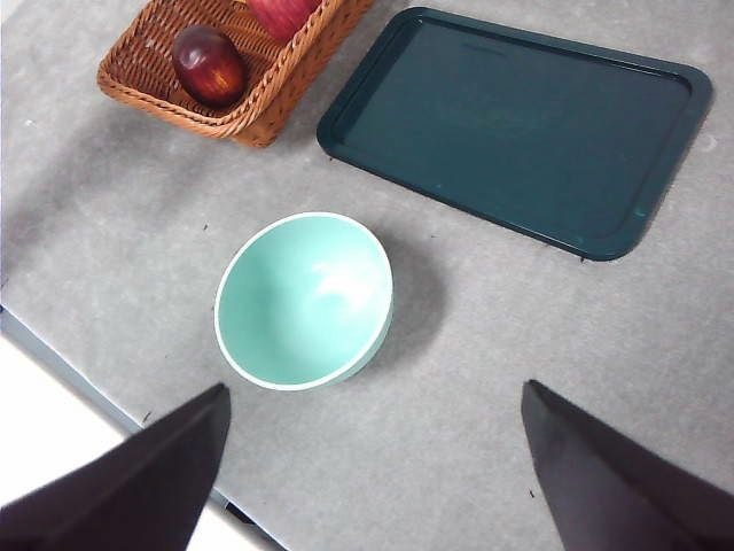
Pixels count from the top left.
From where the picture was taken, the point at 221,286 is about 13.6 inches away.
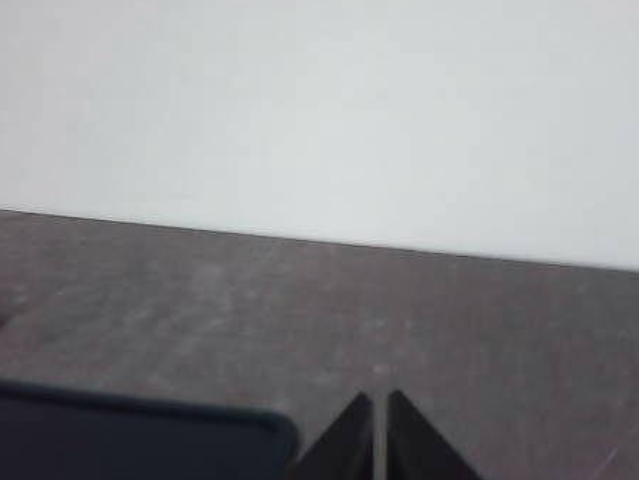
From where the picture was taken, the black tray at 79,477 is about 15.0 inches away.
